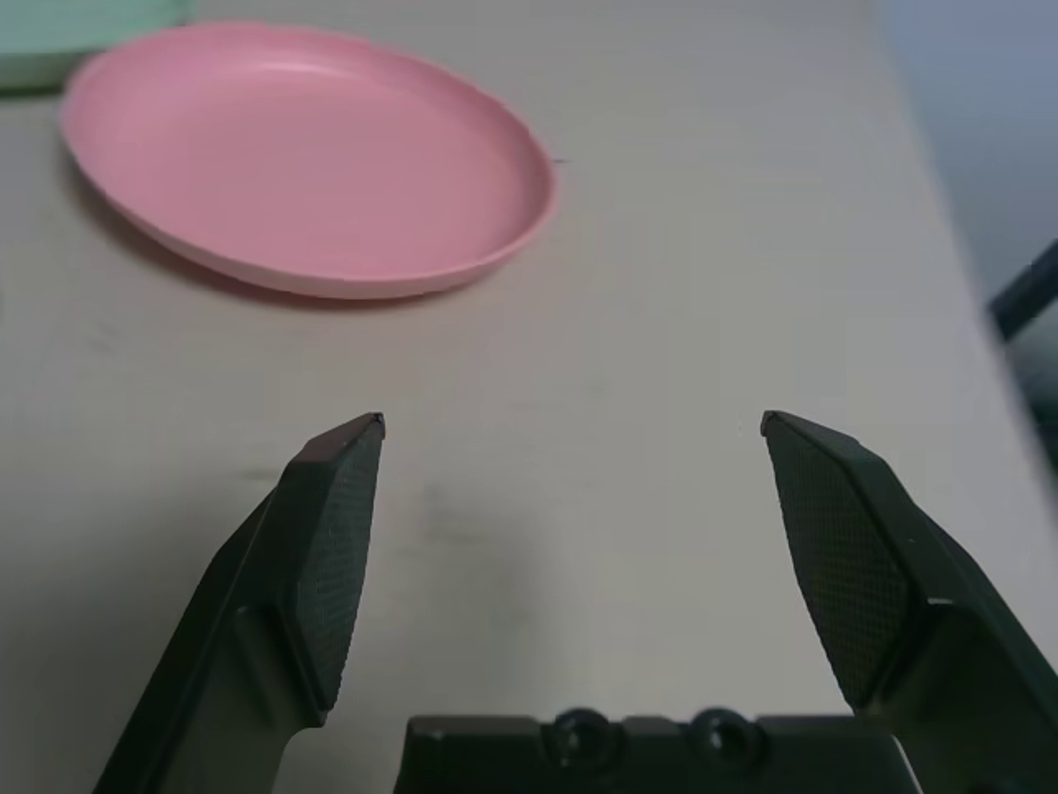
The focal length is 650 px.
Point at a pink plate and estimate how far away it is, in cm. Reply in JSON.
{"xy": [306, 161], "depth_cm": 29.0}
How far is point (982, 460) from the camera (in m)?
0.283
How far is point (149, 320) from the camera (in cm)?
21.8
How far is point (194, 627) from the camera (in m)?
0.075
